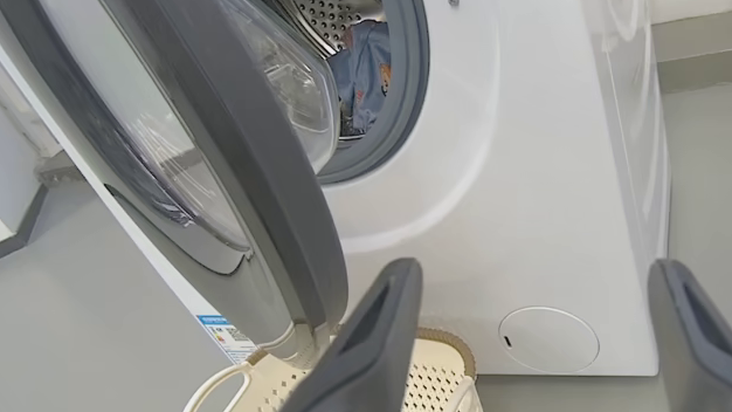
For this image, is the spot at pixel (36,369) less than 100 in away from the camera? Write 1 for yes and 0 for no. 1
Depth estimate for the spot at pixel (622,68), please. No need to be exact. 18 in.
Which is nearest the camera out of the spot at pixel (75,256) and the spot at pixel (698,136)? The spot at pixel (698,136).
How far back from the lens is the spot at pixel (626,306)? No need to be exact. 20 in.
